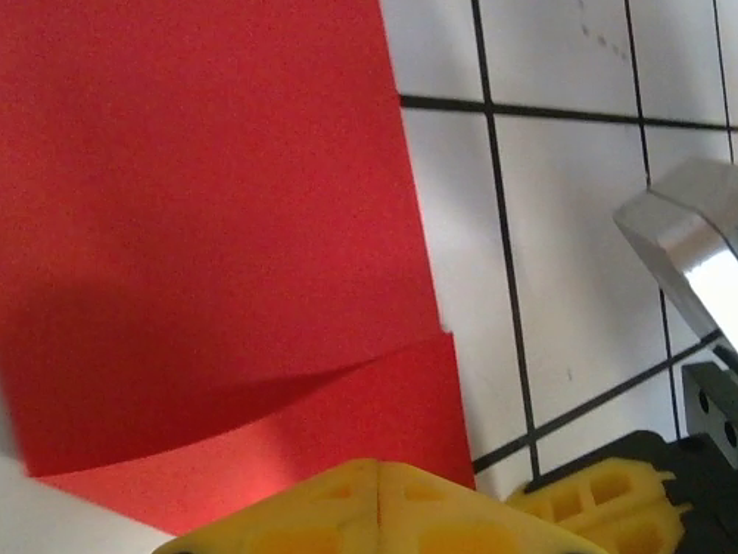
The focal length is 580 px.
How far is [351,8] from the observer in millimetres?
141

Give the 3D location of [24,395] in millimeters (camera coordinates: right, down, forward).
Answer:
(-55, 19, 92)

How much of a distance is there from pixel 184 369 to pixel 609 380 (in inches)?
6.21

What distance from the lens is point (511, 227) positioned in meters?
0.177

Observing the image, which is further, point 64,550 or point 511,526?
point 64,550

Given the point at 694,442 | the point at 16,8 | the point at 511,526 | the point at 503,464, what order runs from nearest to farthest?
the point at 511,526
the point at 16,8
the point at 694,442
the point at 503,464

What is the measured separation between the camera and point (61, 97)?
98 millimetres

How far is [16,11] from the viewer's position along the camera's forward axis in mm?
95

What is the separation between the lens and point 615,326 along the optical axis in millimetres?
214

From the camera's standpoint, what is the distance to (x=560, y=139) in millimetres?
198

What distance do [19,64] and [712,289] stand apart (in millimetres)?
123

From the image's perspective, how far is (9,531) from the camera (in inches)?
3.53

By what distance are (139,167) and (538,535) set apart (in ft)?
0.290

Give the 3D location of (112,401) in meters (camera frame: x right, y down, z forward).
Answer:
(-0.045, 0.022, 0.100)

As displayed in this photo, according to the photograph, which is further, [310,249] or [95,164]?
[310,249]

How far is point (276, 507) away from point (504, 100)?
0.471 feet

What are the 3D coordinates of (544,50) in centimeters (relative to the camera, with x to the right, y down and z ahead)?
(5.8, -7.5, 19.4)

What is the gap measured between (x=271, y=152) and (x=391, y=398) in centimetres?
6.4

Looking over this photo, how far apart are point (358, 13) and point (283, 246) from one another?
62 mm

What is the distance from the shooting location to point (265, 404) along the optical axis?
0.120 meters

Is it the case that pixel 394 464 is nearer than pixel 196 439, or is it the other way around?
pixel 394 464

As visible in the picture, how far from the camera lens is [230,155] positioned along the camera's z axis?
0.118 metres

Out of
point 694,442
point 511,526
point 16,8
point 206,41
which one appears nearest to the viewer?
point 511,526
